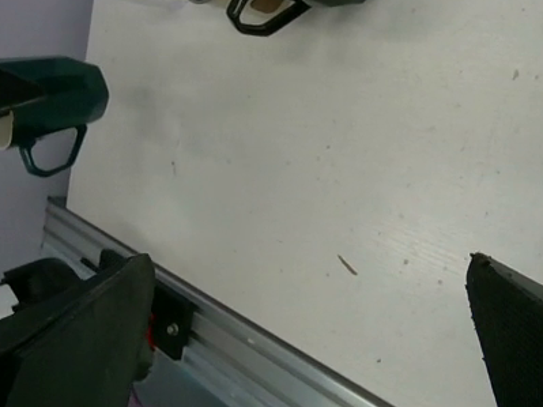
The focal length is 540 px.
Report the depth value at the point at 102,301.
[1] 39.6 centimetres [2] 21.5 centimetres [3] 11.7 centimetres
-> 3
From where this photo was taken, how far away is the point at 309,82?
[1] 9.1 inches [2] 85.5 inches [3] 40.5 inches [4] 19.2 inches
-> 4
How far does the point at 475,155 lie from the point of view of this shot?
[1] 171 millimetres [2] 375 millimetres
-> 2
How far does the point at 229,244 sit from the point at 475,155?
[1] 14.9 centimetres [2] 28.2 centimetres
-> 2
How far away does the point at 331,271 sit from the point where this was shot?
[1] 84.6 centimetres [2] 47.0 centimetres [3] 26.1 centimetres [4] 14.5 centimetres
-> 2
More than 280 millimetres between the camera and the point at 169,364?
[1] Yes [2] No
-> 1
